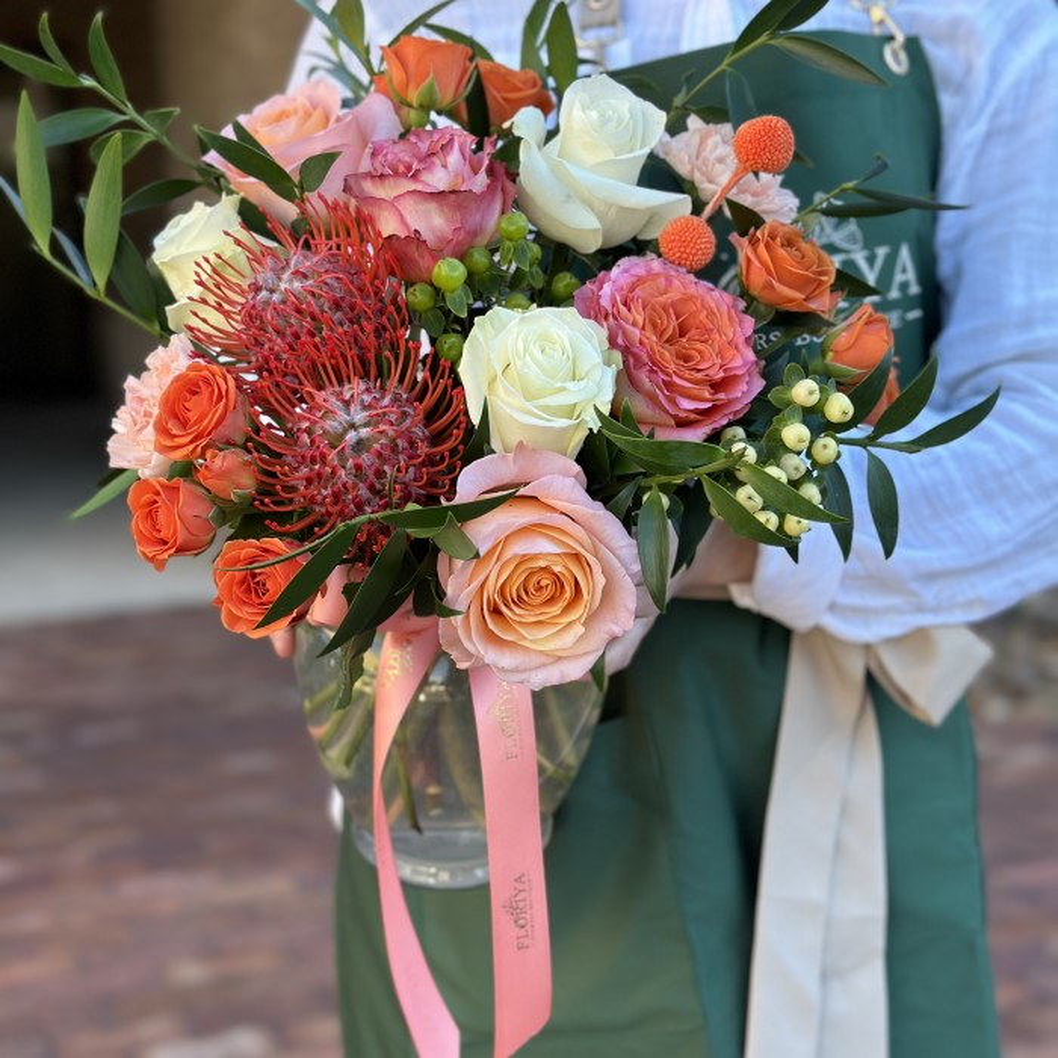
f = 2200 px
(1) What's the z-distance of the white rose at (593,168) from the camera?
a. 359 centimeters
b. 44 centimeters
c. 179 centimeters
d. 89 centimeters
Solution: d
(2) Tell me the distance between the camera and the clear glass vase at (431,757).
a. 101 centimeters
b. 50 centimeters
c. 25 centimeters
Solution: a
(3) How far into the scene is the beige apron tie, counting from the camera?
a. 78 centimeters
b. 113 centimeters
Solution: b
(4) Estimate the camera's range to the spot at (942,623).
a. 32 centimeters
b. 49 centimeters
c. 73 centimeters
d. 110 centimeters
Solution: d
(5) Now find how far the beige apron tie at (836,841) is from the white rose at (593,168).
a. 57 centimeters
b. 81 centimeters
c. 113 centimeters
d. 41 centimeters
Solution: d
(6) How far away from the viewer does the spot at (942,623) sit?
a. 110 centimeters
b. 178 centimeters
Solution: a
